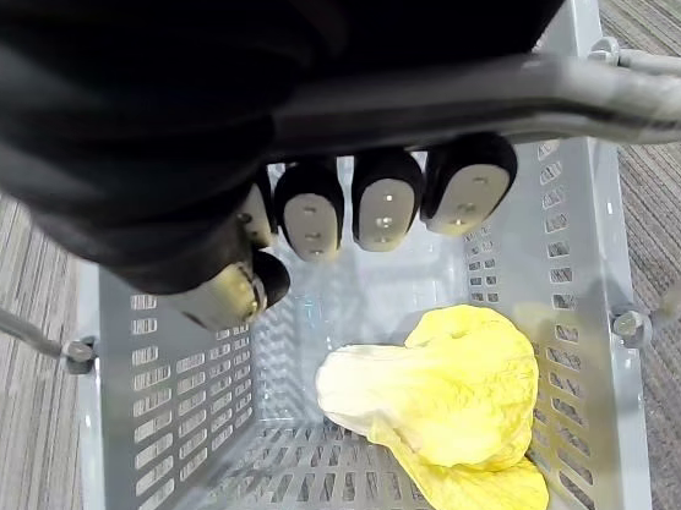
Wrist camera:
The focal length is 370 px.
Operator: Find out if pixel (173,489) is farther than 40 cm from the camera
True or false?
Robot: False.
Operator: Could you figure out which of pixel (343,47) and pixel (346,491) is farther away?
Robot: Looks like pixel (346,491).
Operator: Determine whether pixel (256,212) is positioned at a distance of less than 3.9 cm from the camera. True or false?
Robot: False.
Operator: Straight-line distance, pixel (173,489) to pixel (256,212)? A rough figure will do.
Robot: Around 21 cm.
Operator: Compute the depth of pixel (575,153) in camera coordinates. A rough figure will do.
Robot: 18 cm from the camera.
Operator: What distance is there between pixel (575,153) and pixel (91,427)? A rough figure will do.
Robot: Somewhere around 26 cm.
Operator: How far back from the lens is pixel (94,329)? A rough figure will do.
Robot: The camera is 17 cm from pixel (94,329).
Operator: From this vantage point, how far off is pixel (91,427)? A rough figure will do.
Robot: It's 16 cm away.
